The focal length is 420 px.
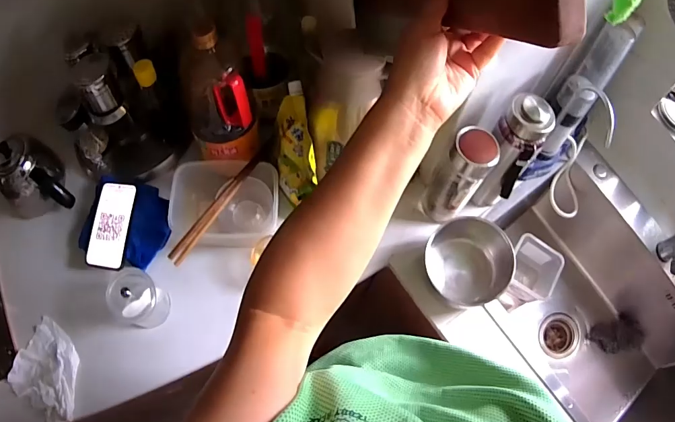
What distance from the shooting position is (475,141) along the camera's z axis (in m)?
0.533

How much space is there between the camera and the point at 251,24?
0.556 metres

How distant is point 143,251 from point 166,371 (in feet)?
0.640

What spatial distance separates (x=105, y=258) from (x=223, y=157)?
0.857ft

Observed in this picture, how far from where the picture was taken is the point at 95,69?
1.856 feet

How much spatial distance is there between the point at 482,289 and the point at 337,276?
0.399 meters

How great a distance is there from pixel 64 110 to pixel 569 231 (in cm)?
111.4

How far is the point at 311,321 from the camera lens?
33.0 cm

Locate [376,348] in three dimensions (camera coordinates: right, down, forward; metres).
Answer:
(0.045, 0.168, 0.486)

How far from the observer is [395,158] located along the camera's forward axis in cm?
30.7

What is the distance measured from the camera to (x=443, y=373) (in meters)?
0.389

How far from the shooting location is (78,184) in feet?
2.197

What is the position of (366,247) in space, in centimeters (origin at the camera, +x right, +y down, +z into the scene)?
(2.3, 2.9, 33.4)

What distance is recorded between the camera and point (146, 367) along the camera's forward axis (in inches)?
22.11

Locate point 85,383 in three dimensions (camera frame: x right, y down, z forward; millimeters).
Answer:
(-402, 292, 535)

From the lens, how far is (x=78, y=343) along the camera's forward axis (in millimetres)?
563
